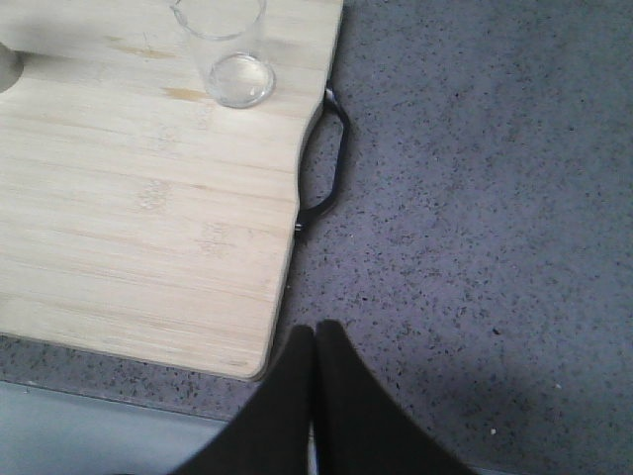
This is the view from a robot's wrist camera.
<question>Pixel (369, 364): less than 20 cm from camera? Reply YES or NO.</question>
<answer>NO</answer>
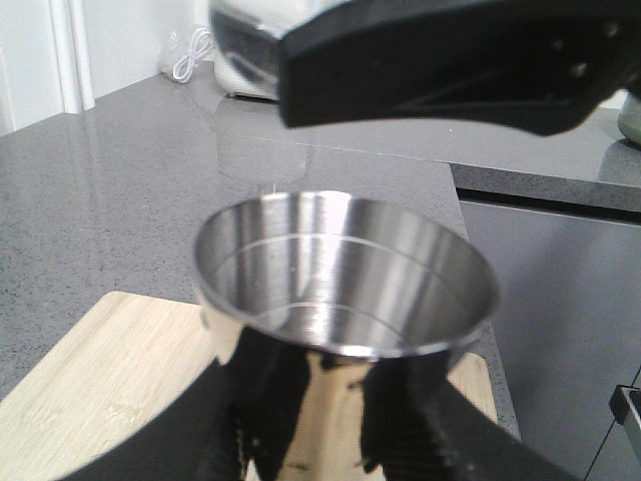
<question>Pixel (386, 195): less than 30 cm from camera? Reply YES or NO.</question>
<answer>NO</answer>
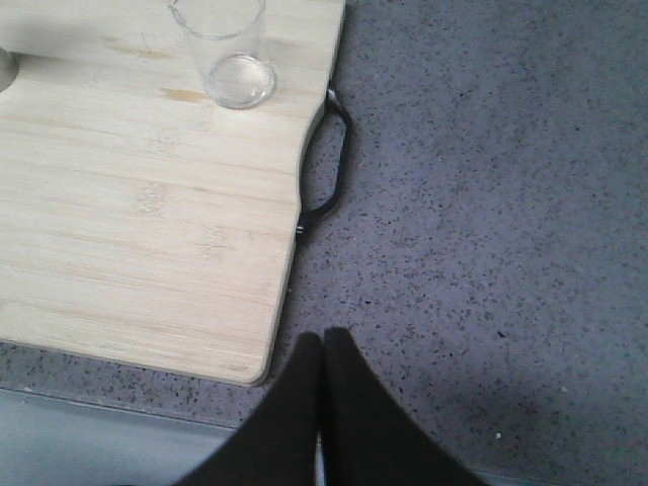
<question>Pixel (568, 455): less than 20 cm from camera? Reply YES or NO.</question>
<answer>NO</answer>
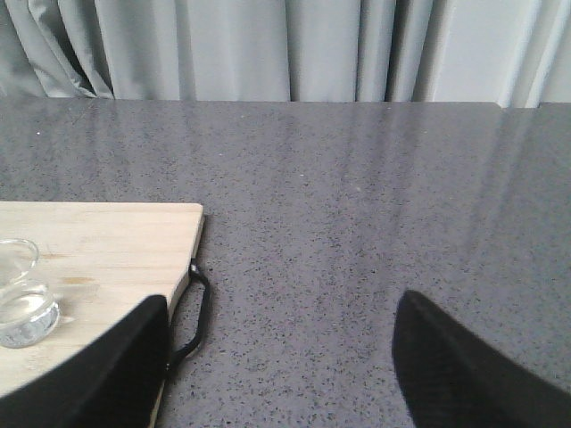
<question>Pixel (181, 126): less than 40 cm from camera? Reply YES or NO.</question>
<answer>NO</answer>
